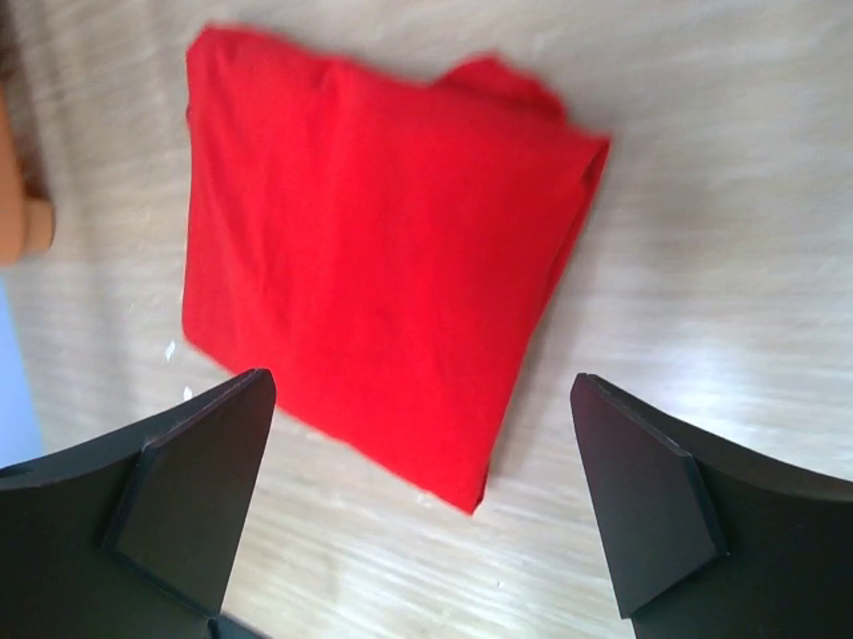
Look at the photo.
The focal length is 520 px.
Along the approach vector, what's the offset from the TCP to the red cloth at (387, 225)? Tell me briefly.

Looks like 12.6 centimetres.

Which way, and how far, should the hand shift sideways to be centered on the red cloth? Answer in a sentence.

My estimate is 1.9 centimetres left.

